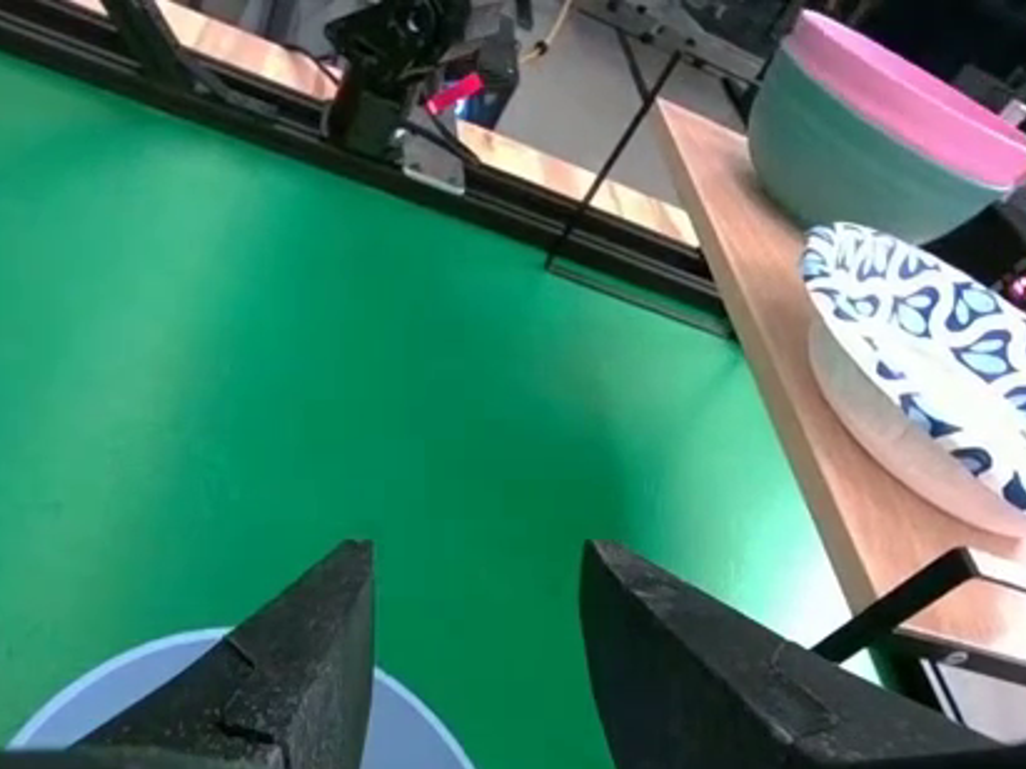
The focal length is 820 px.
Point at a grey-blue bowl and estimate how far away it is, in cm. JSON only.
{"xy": [842, 173], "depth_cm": 41.8}
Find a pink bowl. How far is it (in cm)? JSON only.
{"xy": [887, 88], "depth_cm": 38.4}
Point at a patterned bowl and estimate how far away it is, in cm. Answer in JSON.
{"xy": [1009, 423], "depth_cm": 37.3}
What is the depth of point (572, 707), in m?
0.37
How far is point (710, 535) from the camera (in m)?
0.50
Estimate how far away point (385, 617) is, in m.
0.37
